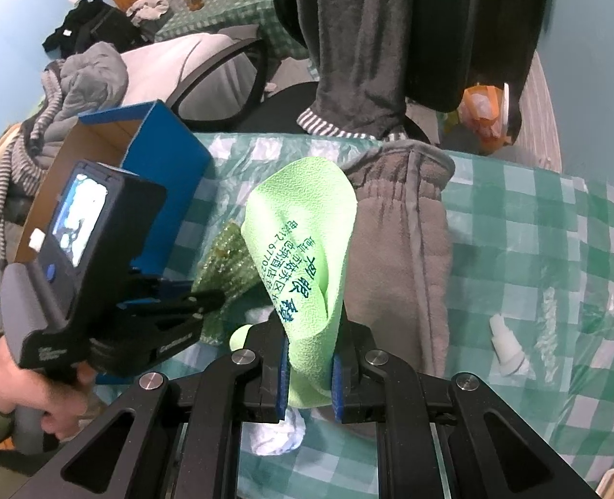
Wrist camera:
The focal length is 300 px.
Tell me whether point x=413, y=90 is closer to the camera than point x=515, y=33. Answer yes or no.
yes
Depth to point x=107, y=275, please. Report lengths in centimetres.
11.7 cm
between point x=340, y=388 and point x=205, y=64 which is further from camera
point x=205, y=64
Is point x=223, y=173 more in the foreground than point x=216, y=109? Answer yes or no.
yes
